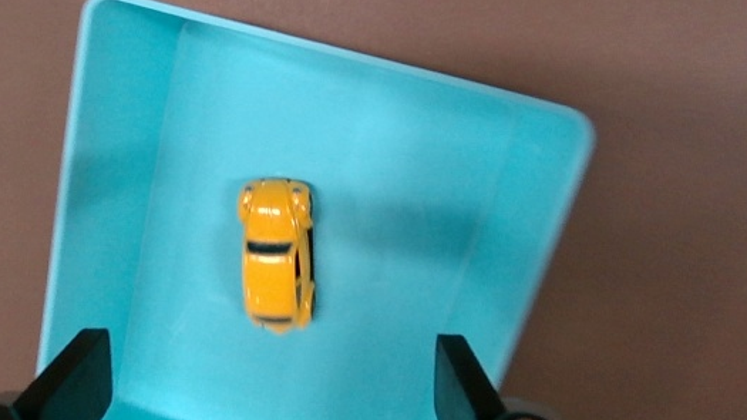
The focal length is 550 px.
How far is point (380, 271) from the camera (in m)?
0.375
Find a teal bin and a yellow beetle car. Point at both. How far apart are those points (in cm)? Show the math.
Teal bin: at (444, 178), depth: about 35.5 cm
Yellow beetle car: at (273, 207), depth: about 34.7 cm
Gap across the image: about 11.1 cm
Depth gap = 35.5 - 34.7 = 0.8 cm
Distance = sqrt(gap across the image^2 + depth gap^2) = sqrt(11.1^2 + 0.8^2) = 11.1 cm
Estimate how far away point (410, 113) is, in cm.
34.9
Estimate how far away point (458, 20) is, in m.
0.333
